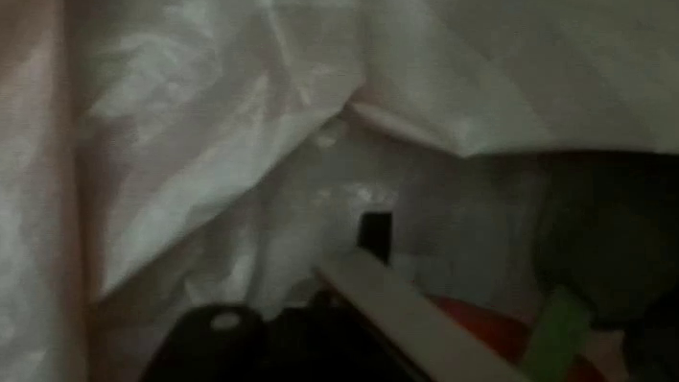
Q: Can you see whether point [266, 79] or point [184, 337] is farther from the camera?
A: Point [266, 79]
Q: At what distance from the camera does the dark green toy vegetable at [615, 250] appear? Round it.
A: 0.16 metres
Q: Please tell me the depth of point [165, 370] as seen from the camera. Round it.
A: 0.10 metres
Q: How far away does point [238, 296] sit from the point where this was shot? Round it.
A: 0.17 metres
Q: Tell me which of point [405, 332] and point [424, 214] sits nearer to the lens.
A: Point [405, 332]
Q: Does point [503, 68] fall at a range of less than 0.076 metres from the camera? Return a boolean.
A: False
